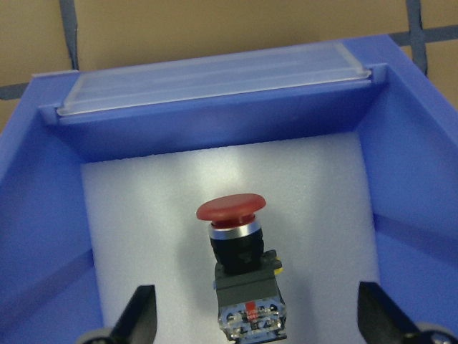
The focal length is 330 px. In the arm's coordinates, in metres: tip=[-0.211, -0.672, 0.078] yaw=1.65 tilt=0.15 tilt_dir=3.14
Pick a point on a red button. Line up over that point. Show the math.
Red button: pixel (232, 211)
Spot straight below the gripper: (252, 281)
Error right in the image ≈ -0.010 m
Error up in the image ≈ 0.039 m
Image right, in the arm's axes = (cos(yaw), sin(yaw)) = (cos(1.65), sin(1.65)) = (-0.079, 0.997)
Image up, in the arm's axes = (-sin(yaw), cos(yaw)) = (-0.997, -0.079)
Move = error right × image right + error up × image up = -0.010 × (-0.079, 0.997) + 0.039 × (-0.997, -0.079) = (-0.038, -0.013) m
Goal = tip + move = (-0.211, -0.672) + (-0.038, -0.013) = (-0.249, -0.685) m
Length of the move = √((-0.038)² + (-0.013)²) = 0.040 m
Lined up to begin with (within 0.02 m)? 0.040 ≥ 0.02, so no
